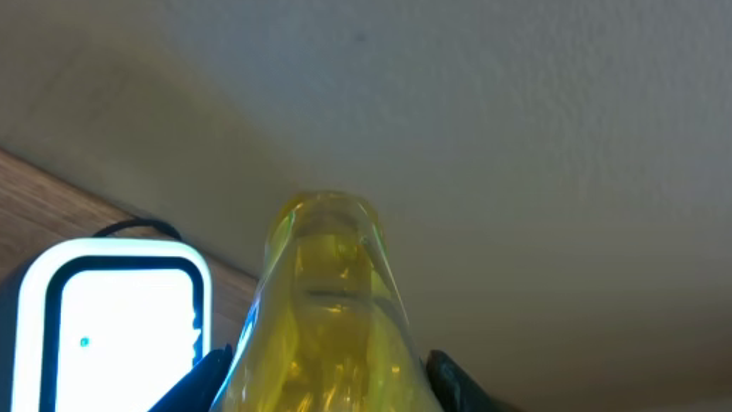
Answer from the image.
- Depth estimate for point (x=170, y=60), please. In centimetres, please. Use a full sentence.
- Measured from the camera, point (x=170, y=60) is 21 cm away.
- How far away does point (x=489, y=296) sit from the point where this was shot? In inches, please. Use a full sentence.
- Relative to the camera, point (x=489, y=296) sits at a depth of 16 in.
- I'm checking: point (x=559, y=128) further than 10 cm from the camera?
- yes
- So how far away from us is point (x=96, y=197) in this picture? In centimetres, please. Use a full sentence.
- Point (x=96, y=197) appears at a camera distance of 29 cm.
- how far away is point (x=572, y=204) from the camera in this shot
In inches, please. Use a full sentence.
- Relative to the camera, point (x=572, y=204) sits at a depth of 12 in.
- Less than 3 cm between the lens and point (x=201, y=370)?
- no
